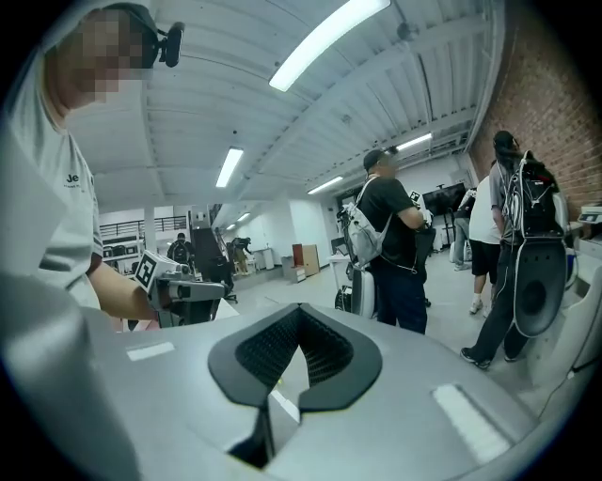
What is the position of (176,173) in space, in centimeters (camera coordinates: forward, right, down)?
(222.9, -254.8, -123.1)

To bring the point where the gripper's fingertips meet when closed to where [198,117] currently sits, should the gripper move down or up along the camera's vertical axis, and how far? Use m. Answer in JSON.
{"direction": "up", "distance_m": 1.557}

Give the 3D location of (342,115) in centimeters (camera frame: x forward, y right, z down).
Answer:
(181.9, 64.8, -186.6)

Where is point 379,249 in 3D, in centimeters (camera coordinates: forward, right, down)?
(76.7, 45.2, 9.1)

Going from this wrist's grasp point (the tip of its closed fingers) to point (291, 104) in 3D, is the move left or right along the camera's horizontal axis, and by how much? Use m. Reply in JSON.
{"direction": "left", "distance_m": 0.132}

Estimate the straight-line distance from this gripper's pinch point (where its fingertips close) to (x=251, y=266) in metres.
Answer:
5.318

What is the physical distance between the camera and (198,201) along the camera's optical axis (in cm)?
337.7

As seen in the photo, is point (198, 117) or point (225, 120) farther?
point (225, 120)

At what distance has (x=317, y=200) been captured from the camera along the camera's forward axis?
4930 millimetres

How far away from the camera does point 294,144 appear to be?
243.5 centimetres

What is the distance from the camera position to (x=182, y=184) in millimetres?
2710

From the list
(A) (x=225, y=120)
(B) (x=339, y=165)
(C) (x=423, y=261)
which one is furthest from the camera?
(B) (x=339, y=165)

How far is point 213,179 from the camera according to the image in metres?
2.969

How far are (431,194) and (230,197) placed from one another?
19.097ft

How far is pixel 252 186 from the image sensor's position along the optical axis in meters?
3.800

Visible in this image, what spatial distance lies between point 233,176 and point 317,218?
2880 millimetres

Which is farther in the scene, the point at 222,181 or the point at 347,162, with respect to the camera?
the point at 347,162

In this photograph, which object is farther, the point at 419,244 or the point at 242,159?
the point at 242,159

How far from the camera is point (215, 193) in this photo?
369.7 cm

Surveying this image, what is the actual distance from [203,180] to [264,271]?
317.7 cm

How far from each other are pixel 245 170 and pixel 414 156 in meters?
4.499

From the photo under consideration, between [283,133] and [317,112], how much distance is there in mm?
719

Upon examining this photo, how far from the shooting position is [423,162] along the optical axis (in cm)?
314.1

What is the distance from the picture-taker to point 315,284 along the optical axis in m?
3.270

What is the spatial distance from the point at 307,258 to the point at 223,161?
123.80 inches

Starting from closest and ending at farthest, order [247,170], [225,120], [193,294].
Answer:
[193,294], [225,120], [247,170]

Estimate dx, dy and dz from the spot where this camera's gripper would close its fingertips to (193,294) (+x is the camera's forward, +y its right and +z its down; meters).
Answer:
(0.086, -0.172, 0.048)
